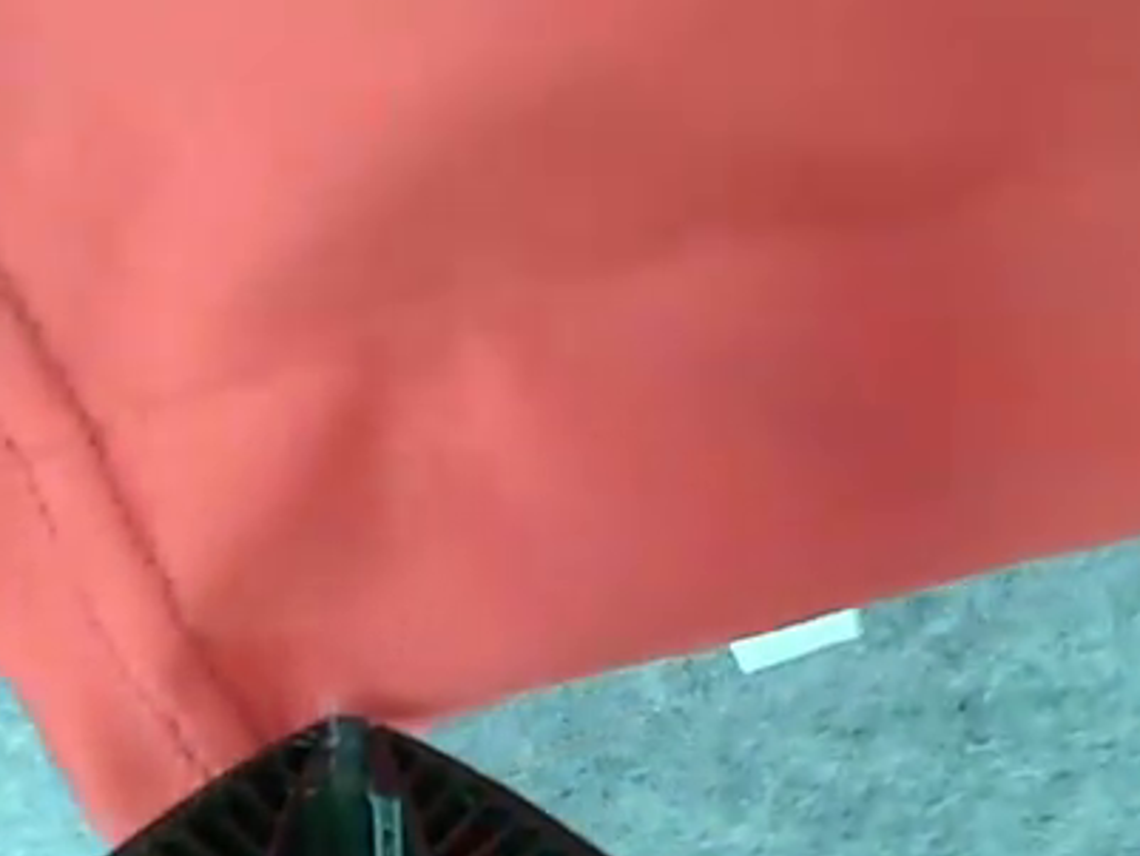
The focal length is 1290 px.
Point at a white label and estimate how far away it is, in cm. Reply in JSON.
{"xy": [797, 641], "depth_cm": 15.2}
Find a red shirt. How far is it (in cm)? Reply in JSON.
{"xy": [626, 257], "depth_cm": 12.4}
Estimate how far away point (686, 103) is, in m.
0.117
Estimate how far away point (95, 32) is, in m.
0.111
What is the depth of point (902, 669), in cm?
15.5
